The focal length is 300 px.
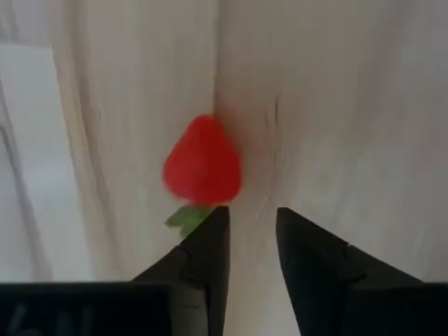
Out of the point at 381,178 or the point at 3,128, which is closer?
the point at 381,178

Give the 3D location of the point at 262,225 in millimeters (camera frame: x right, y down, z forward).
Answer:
(22, 33, 175)

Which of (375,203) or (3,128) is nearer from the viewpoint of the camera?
(375,203)

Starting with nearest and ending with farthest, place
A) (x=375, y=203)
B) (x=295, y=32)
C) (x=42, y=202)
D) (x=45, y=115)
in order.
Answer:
(x=295, y=32) → (x=375, y=203) → (x=45, y=115) → (x=42, y=202)

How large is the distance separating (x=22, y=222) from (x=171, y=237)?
0.413 ft

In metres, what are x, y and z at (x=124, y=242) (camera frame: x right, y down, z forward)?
(-0.069, 0.052, 0.210)

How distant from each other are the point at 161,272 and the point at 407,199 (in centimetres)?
13.3

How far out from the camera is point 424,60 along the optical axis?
4.82 inches

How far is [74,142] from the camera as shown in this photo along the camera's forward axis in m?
0.187

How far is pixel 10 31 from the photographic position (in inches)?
6.57

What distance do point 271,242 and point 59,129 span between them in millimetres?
146

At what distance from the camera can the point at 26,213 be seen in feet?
0.740

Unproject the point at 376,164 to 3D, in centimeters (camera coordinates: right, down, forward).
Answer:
(7.3, -0.2, 14.4)

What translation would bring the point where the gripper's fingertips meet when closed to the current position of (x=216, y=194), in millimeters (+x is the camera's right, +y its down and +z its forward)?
(-14, -7, 37)

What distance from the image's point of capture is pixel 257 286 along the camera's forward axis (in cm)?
19.5

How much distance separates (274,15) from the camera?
0.428 feet

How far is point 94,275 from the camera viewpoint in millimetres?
234

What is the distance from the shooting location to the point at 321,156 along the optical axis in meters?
0.150

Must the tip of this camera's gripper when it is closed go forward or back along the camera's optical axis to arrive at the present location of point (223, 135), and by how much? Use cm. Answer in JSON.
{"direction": "forward", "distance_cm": 4.5}

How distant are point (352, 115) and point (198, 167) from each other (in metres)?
0.075

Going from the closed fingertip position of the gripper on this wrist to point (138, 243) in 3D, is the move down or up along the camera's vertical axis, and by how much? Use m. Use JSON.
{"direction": "down", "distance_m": 0.032}

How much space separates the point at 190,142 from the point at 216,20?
0.057m

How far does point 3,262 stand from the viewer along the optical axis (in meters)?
0.259

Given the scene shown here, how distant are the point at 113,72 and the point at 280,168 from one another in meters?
0.102

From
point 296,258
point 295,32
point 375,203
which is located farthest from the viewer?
point 375,203

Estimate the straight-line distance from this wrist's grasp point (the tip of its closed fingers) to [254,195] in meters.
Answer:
0.060
